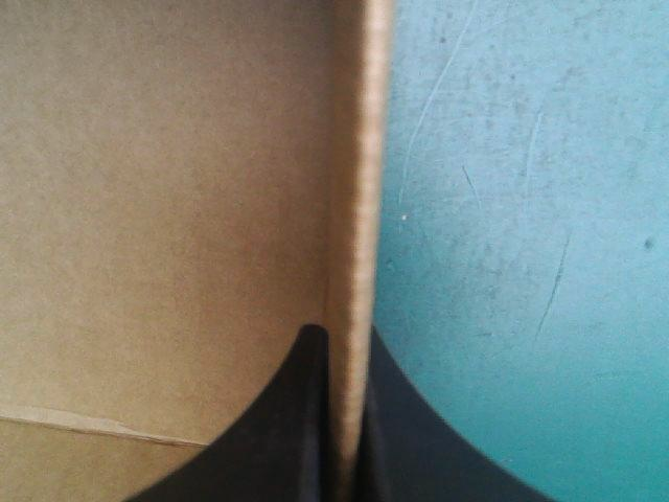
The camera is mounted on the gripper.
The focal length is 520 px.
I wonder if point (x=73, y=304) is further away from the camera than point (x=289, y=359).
yes
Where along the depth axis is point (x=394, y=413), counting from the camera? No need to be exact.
82 mm
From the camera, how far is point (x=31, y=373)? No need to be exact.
200 mm
